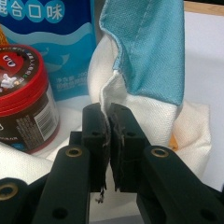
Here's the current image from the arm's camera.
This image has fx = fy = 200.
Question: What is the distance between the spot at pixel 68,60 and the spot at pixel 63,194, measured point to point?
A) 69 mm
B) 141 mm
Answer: B

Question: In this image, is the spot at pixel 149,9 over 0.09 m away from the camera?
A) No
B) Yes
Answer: B

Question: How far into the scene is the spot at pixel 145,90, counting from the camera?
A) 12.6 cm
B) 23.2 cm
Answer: A

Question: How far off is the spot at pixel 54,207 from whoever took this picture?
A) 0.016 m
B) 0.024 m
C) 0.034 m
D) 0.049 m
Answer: D

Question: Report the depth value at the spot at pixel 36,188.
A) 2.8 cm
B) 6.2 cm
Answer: B

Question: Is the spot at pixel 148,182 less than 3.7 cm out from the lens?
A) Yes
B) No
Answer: B

